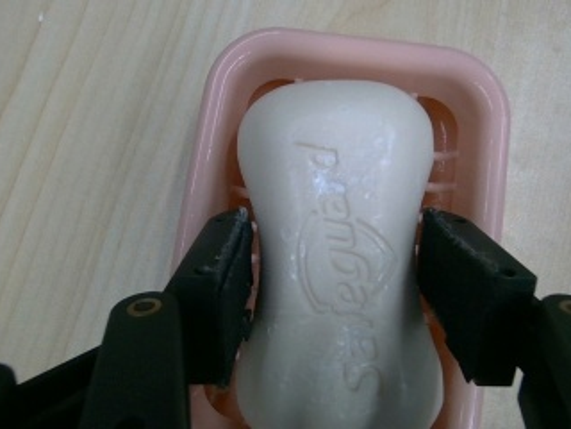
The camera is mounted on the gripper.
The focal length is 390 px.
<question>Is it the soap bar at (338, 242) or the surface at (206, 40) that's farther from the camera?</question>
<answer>surface at (206, 40)</answer>
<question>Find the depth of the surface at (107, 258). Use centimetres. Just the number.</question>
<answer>14.1</answer>
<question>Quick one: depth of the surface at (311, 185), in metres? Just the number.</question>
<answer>0.077</answer>
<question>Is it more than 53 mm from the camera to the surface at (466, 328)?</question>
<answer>Yes</answer>
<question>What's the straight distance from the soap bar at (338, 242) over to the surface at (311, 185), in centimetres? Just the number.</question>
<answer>1.2</answer>
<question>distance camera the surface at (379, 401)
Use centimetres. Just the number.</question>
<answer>7.2</answer>
